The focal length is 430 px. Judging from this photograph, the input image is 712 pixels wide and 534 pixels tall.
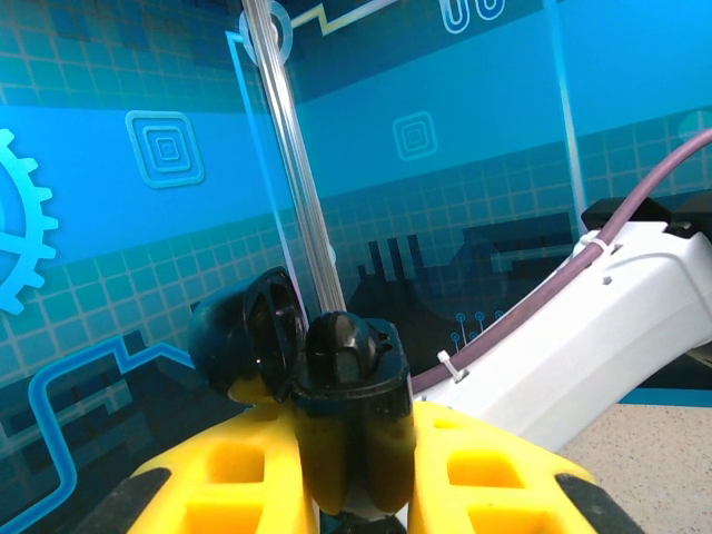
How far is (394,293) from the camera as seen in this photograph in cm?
87.5

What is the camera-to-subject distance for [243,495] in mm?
57

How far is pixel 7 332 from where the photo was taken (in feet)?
1.533

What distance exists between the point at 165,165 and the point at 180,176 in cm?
3.0

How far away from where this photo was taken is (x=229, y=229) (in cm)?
74.8

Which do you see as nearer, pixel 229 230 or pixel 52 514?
pixel 52 514

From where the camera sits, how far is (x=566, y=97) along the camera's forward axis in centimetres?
63.8

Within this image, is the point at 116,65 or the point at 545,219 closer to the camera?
the point at 116,65

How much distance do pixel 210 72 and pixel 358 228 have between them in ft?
1.274

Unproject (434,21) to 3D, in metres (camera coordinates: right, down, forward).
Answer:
(0.127, -0.396, 0.696)

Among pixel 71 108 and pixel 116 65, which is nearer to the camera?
pixel 71 108

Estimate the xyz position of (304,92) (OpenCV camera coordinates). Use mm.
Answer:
(-102, -341, 850)

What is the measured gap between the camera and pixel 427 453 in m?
0.066

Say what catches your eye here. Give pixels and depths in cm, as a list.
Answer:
- black charging case [358,392]: 6.6 cm
- black earbud [339,346]: 7.0 cm

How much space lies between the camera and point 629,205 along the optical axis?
0.726ft

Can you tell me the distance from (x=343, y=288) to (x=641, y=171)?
57.0cm

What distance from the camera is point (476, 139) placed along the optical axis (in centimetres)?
71.7

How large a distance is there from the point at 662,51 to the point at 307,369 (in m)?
0.716
